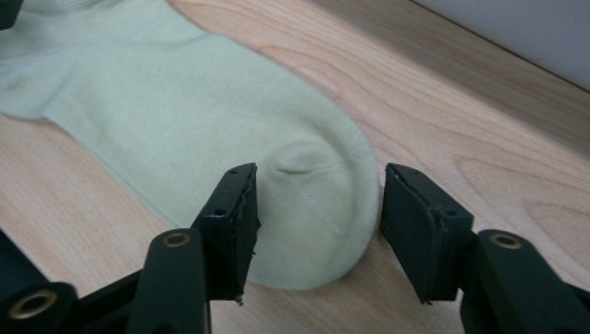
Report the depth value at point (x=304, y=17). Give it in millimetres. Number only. 142
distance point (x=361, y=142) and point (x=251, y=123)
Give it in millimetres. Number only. 41
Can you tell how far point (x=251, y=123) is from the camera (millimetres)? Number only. 112
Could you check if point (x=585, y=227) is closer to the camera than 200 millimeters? yes
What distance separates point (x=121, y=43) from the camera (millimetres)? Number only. 137
